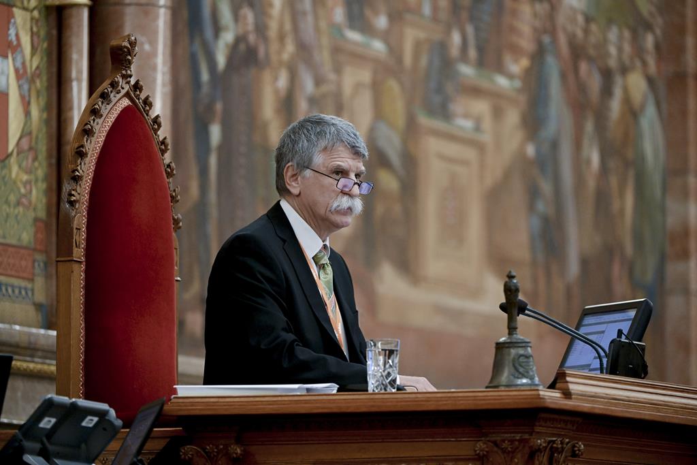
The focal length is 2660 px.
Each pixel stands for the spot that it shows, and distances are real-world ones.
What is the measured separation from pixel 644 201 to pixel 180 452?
17.2 meters

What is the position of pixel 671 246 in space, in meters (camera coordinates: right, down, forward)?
(2.93, 0.12, 24.12)

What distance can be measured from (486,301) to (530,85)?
2.31 m

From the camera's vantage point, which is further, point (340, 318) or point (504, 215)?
point (504, 215)

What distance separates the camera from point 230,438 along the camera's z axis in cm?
689

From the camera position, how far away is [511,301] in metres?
6.69

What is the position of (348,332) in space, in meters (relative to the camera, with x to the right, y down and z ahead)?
(0.00, 0.34, 8.95)

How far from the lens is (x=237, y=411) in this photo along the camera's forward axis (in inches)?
264

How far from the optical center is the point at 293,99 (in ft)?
55.5

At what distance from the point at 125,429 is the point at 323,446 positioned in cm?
123

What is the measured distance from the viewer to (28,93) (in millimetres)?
12336

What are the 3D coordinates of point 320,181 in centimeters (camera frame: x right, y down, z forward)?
(-9, -17, 882)

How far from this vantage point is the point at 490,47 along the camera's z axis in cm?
2081

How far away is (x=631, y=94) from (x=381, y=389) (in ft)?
56.0

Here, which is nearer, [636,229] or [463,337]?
[463,337]

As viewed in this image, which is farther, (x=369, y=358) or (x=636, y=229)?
(x=636, y=229)

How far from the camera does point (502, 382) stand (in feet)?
21.4

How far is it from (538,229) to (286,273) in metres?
13.2

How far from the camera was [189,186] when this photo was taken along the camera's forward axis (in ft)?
50.1

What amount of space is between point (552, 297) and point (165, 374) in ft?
41.9

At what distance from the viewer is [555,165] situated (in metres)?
21.9

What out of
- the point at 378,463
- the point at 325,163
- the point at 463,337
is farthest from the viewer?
the point at 463,337

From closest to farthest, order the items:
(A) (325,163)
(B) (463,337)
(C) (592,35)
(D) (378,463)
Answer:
1. (D) (378,463)
2. (A) (325,163)
3. (B) (463,337)
4. (C) (592,35)
